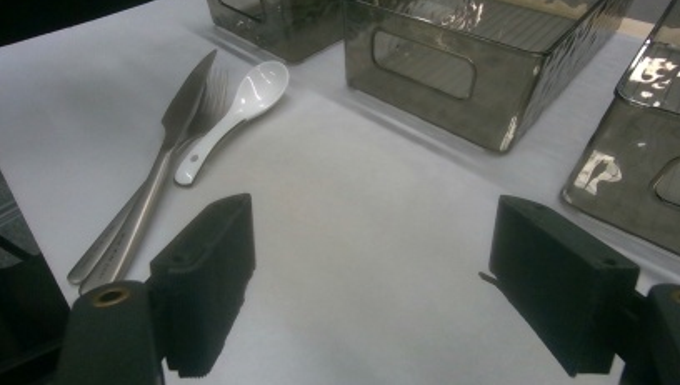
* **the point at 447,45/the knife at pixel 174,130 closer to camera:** The point at 447,45
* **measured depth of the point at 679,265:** 19.2 centimetres
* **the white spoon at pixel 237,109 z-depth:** 29.2 centimetres
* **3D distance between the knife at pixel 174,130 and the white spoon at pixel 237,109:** 5.1 centimetres
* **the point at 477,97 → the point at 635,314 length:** 19.1 centimetres
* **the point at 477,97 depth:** 23.4 centimetres
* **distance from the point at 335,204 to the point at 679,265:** 19.0 centimetres
